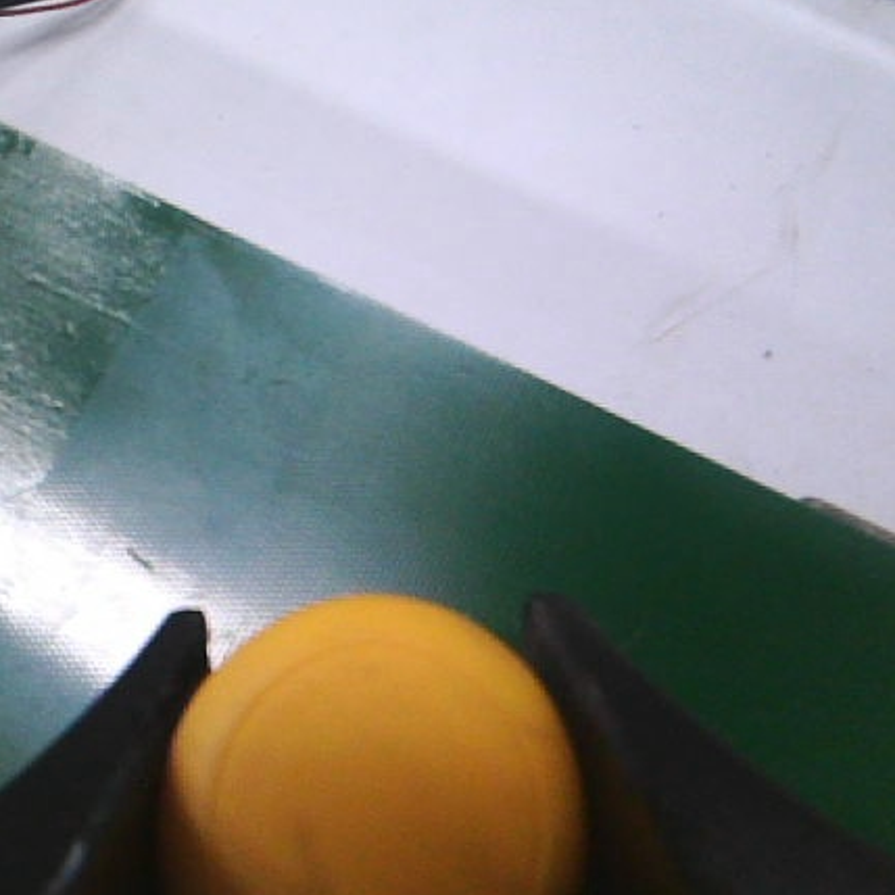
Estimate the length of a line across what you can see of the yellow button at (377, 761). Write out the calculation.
Actual size ≈ 3.4 cm
Endpoints: (172, 761), (574, 761)
Apparent size = 574 - 172 = 402 px
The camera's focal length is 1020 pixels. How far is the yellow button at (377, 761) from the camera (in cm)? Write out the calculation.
Distance from the camera = focal length × actual size / apparent size = 1020 × 3.4 / 402 = 8.6 cm
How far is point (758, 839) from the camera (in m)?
0.068
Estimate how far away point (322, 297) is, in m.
0.181
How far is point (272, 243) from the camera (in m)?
0.264
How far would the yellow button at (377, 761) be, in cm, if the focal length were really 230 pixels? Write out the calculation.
Distance from the camera = focal length × actual size / apparent size = 230 × 3.4 / 402 = 1.9 cm
